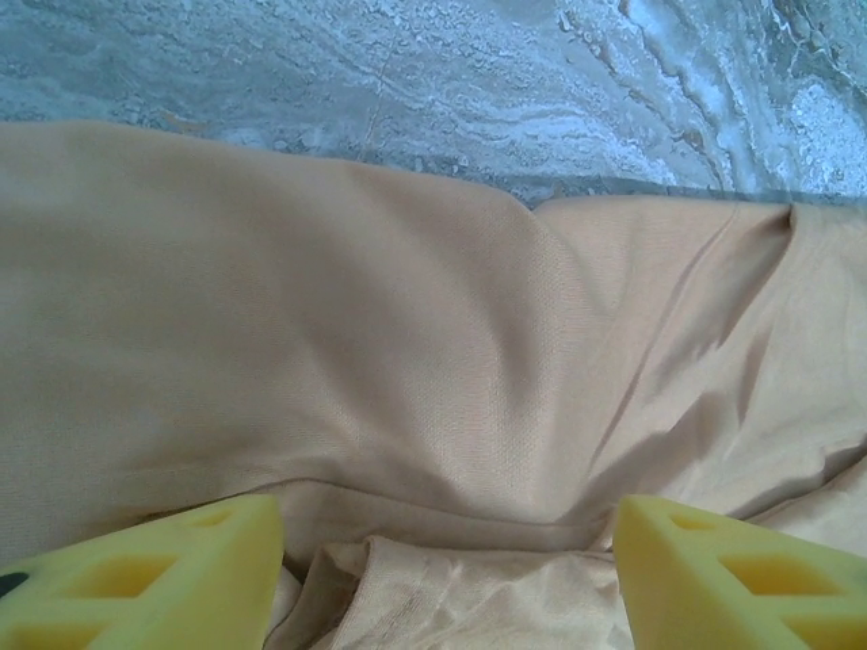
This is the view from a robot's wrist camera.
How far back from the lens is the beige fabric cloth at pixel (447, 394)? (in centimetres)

13.4

